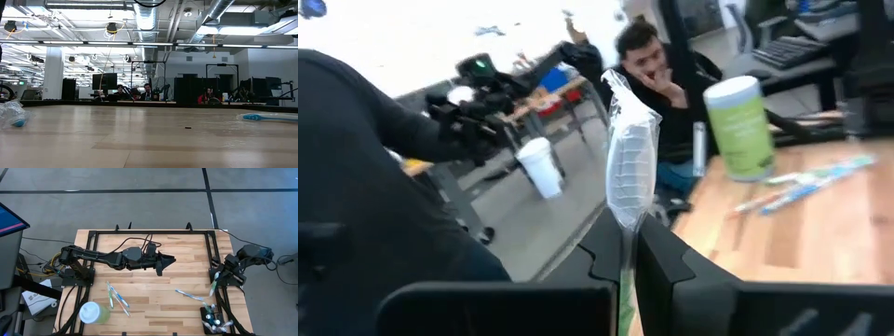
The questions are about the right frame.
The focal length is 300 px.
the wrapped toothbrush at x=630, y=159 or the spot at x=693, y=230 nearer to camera the wrapped toothbrush at x=630, y=159
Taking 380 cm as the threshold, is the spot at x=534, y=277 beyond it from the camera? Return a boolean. false
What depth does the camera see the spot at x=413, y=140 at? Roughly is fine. 79 cm
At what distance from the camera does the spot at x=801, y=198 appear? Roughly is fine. 56 cm
